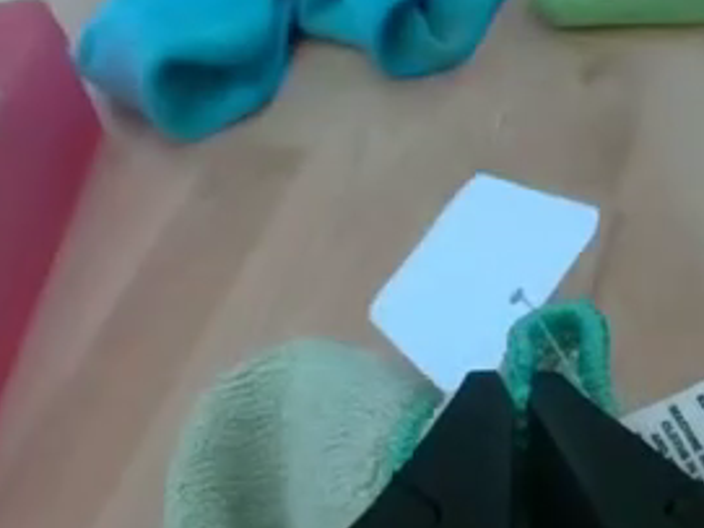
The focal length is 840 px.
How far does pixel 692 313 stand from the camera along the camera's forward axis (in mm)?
276

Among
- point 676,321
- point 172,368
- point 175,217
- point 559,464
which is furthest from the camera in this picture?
point 175,217

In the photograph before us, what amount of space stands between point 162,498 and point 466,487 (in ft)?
0.784

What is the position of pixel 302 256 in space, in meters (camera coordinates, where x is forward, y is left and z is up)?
(0.347, 0.019, 0.003)

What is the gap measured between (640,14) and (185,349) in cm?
24.9

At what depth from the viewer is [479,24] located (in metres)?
0.407

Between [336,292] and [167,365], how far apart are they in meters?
0.070

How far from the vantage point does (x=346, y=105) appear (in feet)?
1.325

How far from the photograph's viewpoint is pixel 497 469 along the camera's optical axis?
0.248 ft

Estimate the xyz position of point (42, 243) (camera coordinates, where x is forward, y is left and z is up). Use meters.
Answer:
(0.379, 0.132, 0.009)

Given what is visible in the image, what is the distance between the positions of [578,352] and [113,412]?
244 millimetres

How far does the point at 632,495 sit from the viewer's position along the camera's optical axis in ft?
0.228

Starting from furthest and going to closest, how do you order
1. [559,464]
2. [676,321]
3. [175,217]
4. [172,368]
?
1. [175,217]
2. [172,368]
3. [676,321]
4. [559,464]

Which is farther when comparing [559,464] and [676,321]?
[676,321]

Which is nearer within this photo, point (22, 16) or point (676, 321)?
point (676, 321)

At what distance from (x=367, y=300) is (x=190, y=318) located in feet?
0.238

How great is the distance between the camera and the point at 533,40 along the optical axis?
0.396m

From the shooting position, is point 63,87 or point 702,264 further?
point 63,87

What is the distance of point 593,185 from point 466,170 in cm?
5.5

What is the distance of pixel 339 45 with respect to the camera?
438mm

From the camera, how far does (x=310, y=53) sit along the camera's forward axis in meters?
0.440

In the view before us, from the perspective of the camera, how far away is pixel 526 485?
3.49 inches

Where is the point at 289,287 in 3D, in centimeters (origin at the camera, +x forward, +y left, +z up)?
(33.8, 2.4, -0.9)
